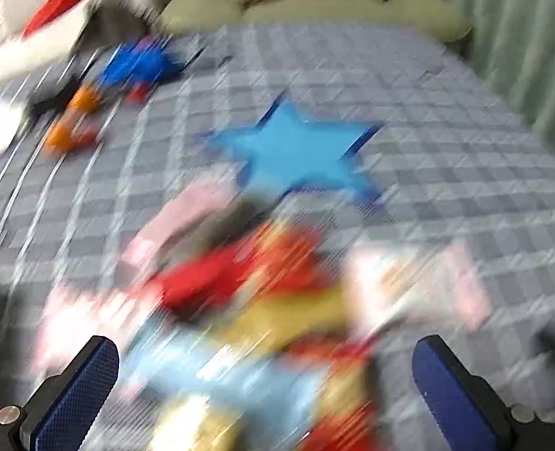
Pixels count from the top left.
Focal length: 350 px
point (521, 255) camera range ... 0.217 m
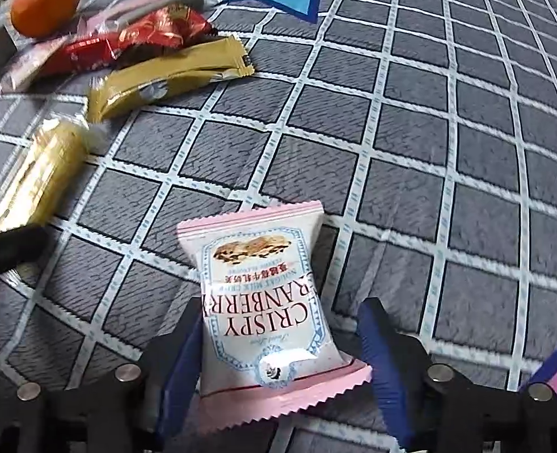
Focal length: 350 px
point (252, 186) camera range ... 0.152 m
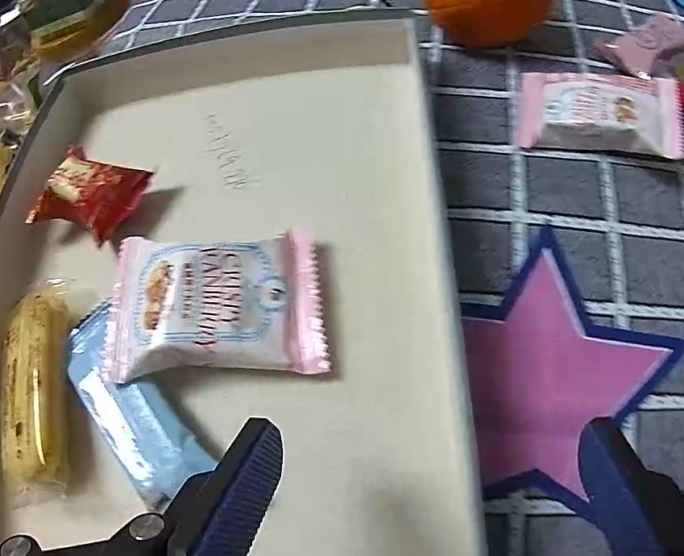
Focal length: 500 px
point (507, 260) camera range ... 0.189 m
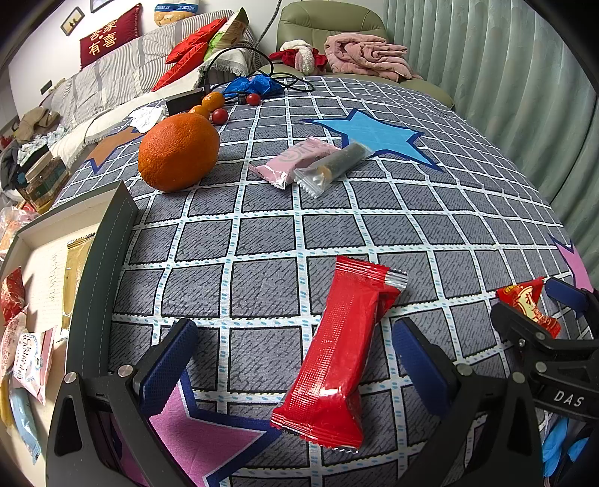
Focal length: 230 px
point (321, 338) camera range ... 0.095 m
